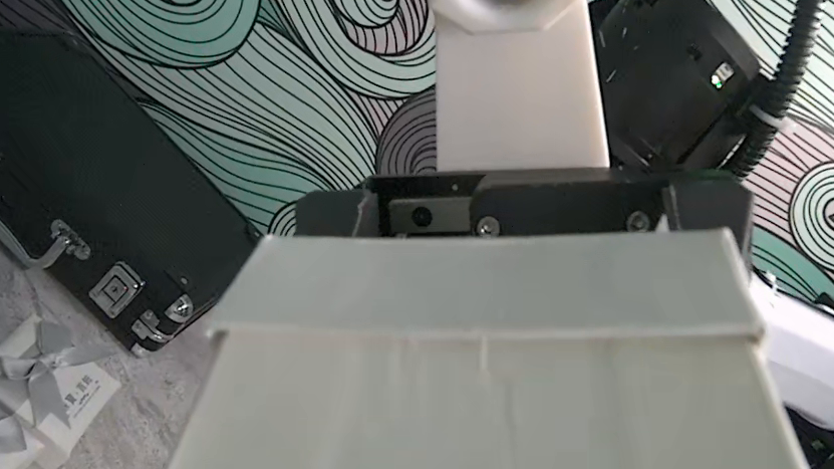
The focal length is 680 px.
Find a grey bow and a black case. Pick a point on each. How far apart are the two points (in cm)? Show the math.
Grey bow: at (25, 381), depth ≈ 40.2 cm
Black case: at (59, 159), depth ≈ 52.9 cm
Difference across the image ≈ 14.8 cm
Depth difference = 52.9 − 40.2 = 12.7 cm
Total distance = √(difference across the image² + depth difference²) = √(14.8² + 12.7²) = 19.5 cm
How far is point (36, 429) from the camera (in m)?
0.388
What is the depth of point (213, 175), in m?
0.754
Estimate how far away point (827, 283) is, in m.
0.712
